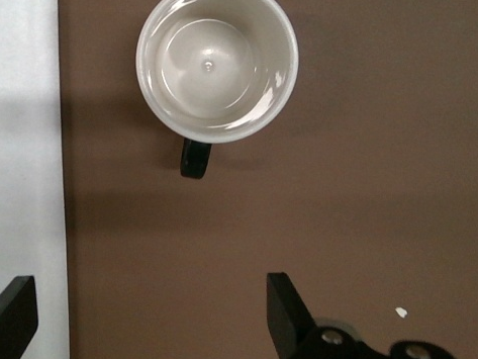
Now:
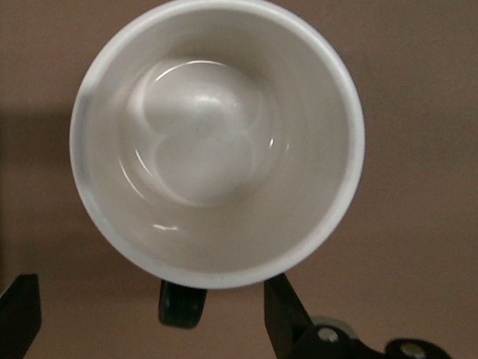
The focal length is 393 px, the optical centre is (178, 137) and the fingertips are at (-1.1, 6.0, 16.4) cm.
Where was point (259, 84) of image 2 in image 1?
[246, 35]
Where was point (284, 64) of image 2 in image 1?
[260, 22]
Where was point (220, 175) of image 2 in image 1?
[220, 97]
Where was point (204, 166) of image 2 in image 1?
[210, 91]
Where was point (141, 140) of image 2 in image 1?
[168, 74]
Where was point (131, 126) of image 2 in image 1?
[161, 63]
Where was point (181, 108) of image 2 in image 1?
[194, 52]
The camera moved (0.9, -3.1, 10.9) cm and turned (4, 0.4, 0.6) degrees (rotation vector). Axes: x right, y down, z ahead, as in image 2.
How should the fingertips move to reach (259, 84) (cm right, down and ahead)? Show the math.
In image 1: (246, 35)
Lens distortion: small
Corrected for the turn = (246, 35) rotated by (-4, -0.4, -0.6) degrees = (241, 63)
Parallax in y = 63 - 84 = -21 px
Pixels from centre = 63 - 137 = -74 px
Depth = (focal length * move down - pixels from centre * move ahead) / parallax = (393 * (-3.1) - (-74) * 10.9) / (-21) = (-1218.3 - (-806.6)) / (-21) = -411.7 / (-21) = 19.6 cm
Right of the camera = (x - centre x) * depth / focal length = (259 - 178) * 19.6 / 393 = 4.0 cm
Down from the camera = (y - centre y) * depth / focal length = (84 - 137) * 19.6 / 393 = -2.6 cm
Offset = (right, down, depth) - fingertips = (4.0, -2.6, 19.6) - (-1.1, 6.0, 16.4) = (5.1, -8.6, 3.2) cm
Between the fingers? no
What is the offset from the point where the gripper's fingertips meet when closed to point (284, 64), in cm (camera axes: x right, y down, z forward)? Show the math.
In image 1: (260, 22)
Lens distortion: small
Corrected for the turn = (260, 22) rotated by (-4, -0.4, -0.6) degrees = (255, 51)
Parallax in x = 255 - 284 = -29 px
Pixels from centre = 255 - 178 = 77 px
Depth = (focal length * move right - pixels from centre * move ahead) / parallax = (393 * 0.9 - 77 * 10.9) / (-29) = (353.7 - 839.3) / (-29) = -485.6 / (-29) = 16.7 cm
Right of the camera = (x - centre x) * depth / focal length = (284 - 178) * 16.7 / 393 = 4.5 cm
Down from the camera = (y - centre y) * depth / focal length = (64 - 137) * 16.7 / 393 = -3.1 cm
Offset = (right, down, depth) - fingertips = (4.5, -3.1, 16.7) - (-1.1, 6.0, 16.4) = (5.6, -9.1, 0.3) cm
Between the fingers? no
